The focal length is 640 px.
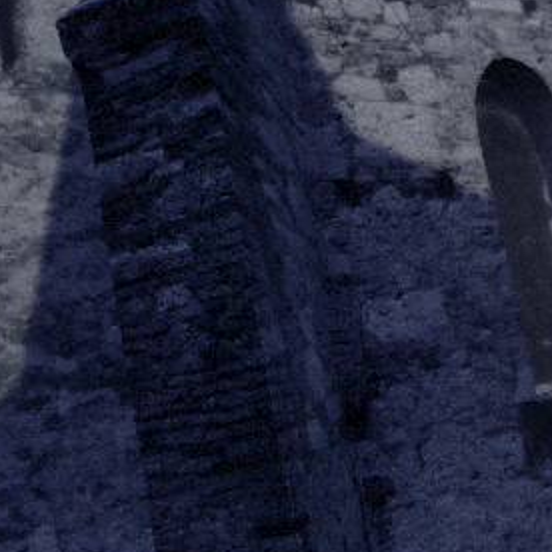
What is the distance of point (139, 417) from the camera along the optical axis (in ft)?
8.80

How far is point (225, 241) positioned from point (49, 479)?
358cm

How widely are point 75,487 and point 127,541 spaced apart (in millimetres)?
627

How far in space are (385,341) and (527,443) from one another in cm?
125

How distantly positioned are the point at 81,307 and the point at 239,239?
3.52 metres

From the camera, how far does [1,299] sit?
5.60 meters

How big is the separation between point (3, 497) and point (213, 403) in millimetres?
3442

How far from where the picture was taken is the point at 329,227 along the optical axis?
161 inches

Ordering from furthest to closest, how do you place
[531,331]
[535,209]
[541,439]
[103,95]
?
[535,209] > [531,331] > [541,439] > [103,95]

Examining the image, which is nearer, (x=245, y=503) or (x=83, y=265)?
(x=245, y=503)

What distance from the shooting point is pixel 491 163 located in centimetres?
513

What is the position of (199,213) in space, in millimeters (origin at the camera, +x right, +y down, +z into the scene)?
(-313, -252, 2751)

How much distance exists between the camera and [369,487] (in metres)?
3.68

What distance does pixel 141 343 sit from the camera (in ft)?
8.99

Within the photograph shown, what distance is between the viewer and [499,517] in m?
3.91

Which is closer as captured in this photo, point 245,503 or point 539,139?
point 245,503

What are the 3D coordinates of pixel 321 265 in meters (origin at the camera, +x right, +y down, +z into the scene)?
(0.29, -0.05, 3.94)

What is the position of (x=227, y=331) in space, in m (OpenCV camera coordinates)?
(-0.19, 0.23, 2.60)

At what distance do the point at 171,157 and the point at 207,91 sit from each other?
1.05 ft

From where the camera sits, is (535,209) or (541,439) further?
(535,209)

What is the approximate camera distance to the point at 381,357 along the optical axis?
395 centimetres

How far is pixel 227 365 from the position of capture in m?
2.58

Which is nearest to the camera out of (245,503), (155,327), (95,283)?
(245,503)
